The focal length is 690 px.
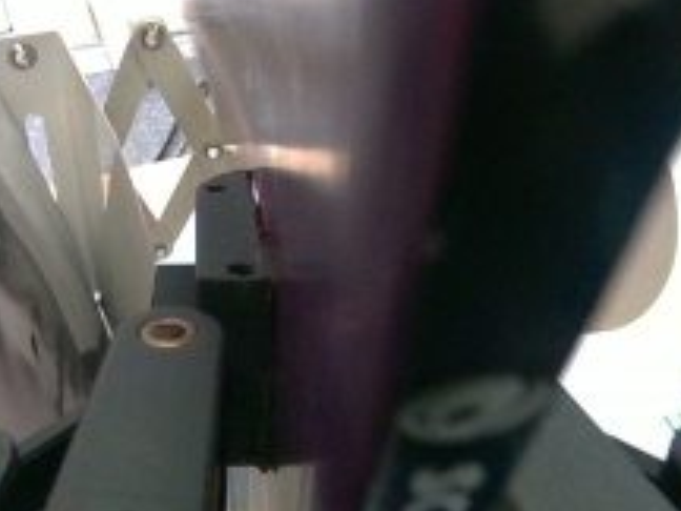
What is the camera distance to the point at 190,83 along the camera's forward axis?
0.254m

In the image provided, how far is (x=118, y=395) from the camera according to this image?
2.58 inches

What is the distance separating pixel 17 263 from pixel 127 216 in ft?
0.230

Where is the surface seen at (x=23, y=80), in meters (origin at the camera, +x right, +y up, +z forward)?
(-0.109, 0.060, 0.220)

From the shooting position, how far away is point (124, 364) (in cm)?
7.0

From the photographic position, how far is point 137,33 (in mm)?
236

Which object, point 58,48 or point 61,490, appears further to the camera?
point 58,48

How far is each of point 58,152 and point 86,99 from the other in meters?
0.024

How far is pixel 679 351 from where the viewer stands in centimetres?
34.3

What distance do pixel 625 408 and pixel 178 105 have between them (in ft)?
0.760

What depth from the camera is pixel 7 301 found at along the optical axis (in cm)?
17.5

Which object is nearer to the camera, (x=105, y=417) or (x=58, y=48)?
(x=105, y=417)

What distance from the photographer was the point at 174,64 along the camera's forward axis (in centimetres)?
24.6

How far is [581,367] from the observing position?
0.353 m

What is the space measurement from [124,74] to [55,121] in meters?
0.032

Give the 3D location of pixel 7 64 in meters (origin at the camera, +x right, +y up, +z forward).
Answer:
(-0.112, 0.065, 0.215)

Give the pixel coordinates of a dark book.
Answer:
[449, 178]
